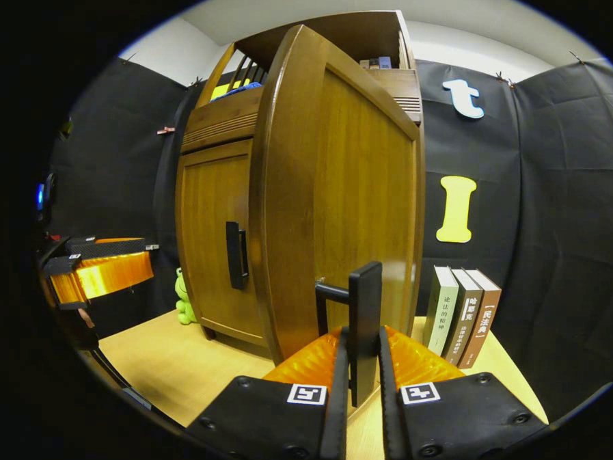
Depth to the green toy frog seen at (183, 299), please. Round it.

69 centimeters.

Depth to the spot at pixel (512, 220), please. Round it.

70 centimeters.

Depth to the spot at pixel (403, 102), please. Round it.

30 centimeters.

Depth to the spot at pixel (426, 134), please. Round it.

80 centimeters.

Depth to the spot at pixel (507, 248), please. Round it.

73 centimeters.

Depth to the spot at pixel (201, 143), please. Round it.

48 centimeters.

